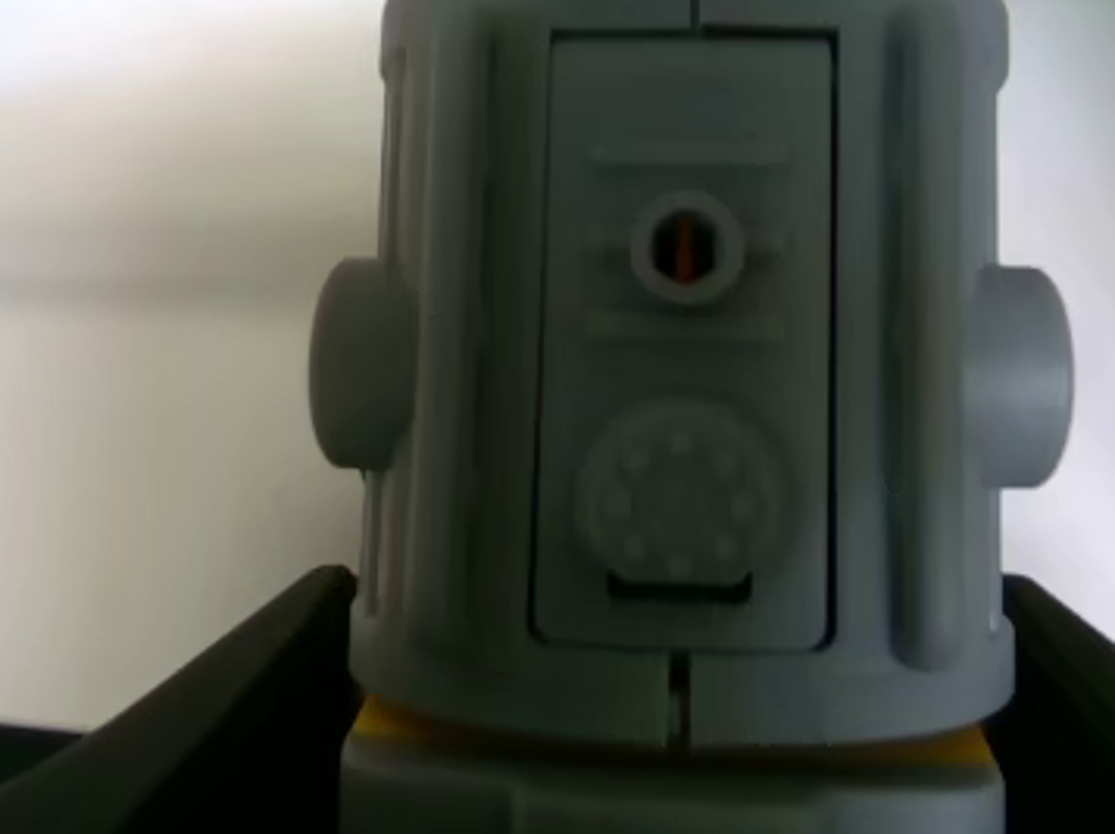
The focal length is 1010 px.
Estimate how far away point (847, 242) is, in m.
0.074
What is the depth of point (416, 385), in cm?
7.5
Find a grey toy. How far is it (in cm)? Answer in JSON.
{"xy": [698, 367], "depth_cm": 7.3}
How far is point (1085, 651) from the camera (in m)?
0.077
